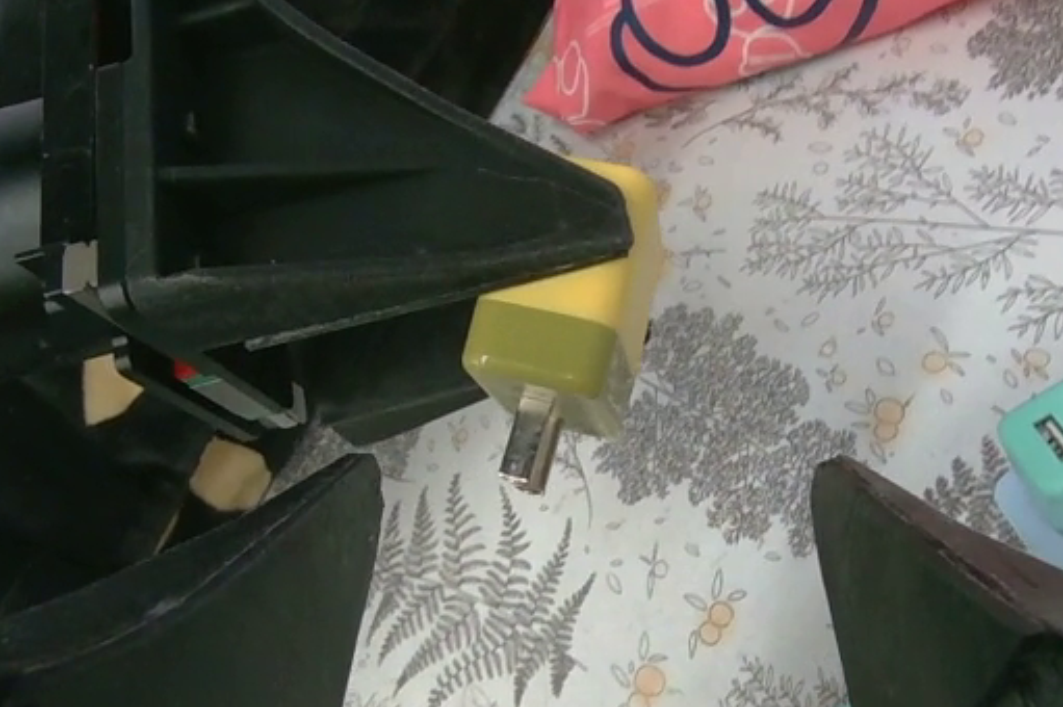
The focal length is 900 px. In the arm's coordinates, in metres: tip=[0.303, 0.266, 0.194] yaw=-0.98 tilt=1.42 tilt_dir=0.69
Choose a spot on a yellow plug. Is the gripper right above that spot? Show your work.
Yellow plug: pixel (556, 331)
Spot straight below the gripper: (908, 670)
Gap right in the picture ~ -0.003 m
Gap up in the picture ~ 0.026 m
Picture right, in the arm's axes = (cos(yaw), sin(yaw)) = (cos(-0.98), sin(-0.98)) = (0.557, -0.830)
Picture up, in the arm's axes = (-sin(yaw), cos(yaw)) = (0.830, 0.557)
Move = gap right * picture right + gap up * picture up = -0.003 * (0.557, -0.830) + 0.026 * (0.830, 0.557) = (0.020, 0.017) m
New position = tip + move = (0.303, 0.266) + (0.020, 0.017) = (0.323, 0.283) m
Length of the move = sqrt(0.020**2 + 0.017**2) = 0.026 m
Lined up (within 0.02 m)? 0.026 >= 0.02, so no
